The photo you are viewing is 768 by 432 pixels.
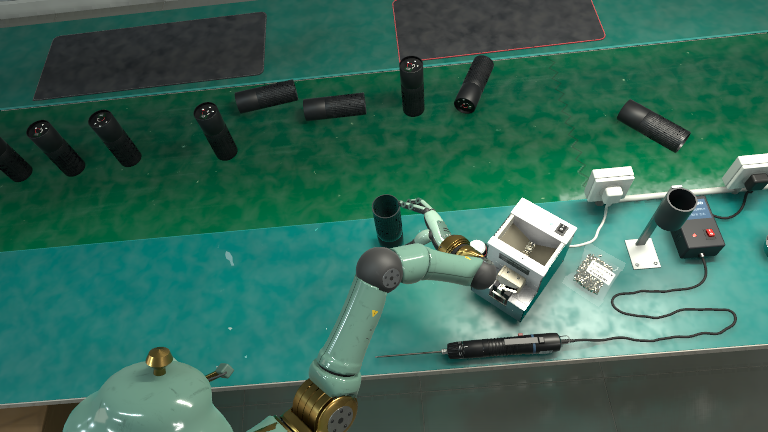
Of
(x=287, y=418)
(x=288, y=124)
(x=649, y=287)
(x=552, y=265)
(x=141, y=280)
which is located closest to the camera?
(x=287, y=418)

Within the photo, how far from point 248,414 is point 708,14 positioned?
1895 mm

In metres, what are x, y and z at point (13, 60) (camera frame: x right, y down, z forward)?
(-1.175, -0.493, 1.796)

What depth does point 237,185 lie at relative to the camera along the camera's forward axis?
147.2 centimetres

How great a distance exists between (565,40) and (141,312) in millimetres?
1345

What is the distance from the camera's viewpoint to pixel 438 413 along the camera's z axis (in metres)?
1.857

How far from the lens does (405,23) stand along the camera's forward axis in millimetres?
1728

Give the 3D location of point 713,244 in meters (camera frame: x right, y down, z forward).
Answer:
(0.706, 0.061, 1.214)

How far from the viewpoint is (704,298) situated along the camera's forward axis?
47.67 inches

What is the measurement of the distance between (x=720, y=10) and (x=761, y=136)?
0.465 metres

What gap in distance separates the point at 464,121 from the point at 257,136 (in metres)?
0.564

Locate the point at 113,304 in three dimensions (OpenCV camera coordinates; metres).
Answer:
(-0.631, 0.206, 1.322)

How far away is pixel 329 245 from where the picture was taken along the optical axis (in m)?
1.355

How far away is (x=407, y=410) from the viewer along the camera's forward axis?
1.869 metres

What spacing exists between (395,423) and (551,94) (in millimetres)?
1135

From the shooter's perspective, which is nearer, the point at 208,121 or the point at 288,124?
the point at 208,121

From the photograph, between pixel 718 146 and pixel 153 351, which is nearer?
pixel 153 351

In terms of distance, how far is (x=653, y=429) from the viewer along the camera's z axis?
1777mm

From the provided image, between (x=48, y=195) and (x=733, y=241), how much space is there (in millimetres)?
1697

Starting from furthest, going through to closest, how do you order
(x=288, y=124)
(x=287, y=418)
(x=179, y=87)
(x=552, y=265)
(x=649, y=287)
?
(x=179, y=87) > (x=288, y=124) > (x=649, y=287) > (x=552, y=265) > (x=287, y=418)

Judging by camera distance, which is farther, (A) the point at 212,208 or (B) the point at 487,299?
(A) the point at 212,208

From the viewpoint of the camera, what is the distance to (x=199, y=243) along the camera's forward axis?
138.8cm

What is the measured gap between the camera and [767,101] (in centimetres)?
146.8
